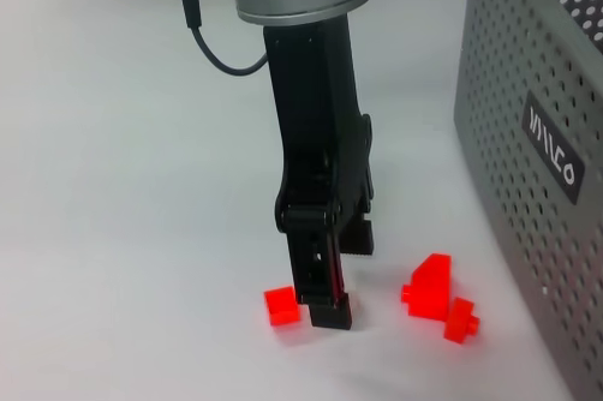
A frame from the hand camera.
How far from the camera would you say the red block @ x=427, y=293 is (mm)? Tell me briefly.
Depth: 368 mm.
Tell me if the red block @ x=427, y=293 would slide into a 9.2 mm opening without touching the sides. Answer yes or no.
no
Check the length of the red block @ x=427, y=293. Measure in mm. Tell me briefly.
Estimated 30 mm.
